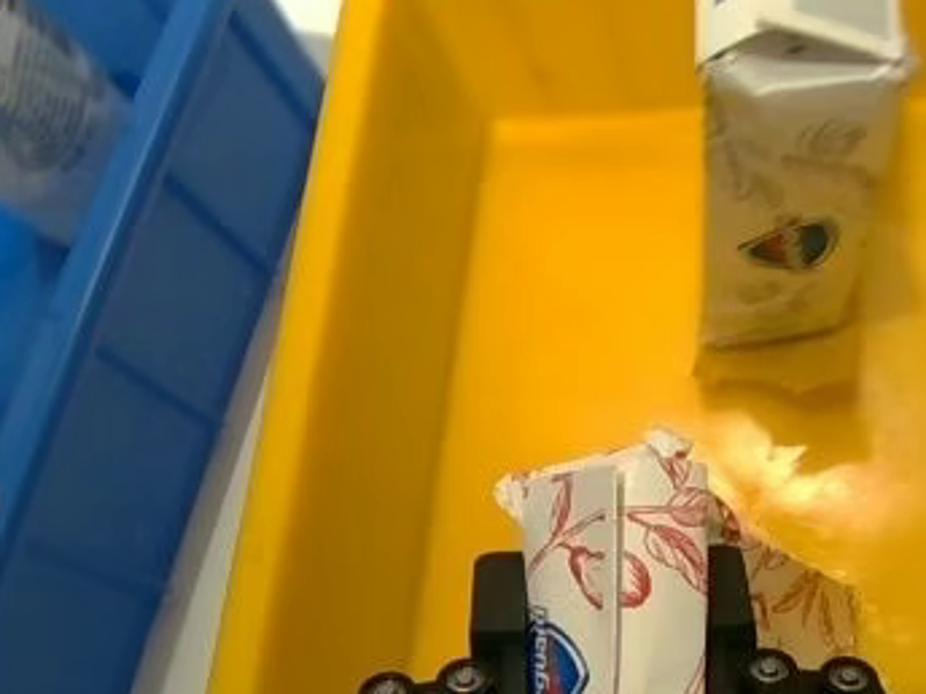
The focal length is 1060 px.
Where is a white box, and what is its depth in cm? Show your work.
Pixel: (800, 41)
Edge pixels: (706, 92), (903, 92)
Apparent span = 903 - 706 = 197 px
Actual span ≈ 3.1 cm
Distance = focal length × actual span / apparent span = 1060 × 3.1 / 197 = 16.7 cm
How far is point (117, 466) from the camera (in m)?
0.25
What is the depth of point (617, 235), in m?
0.28
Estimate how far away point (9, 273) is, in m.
0.33
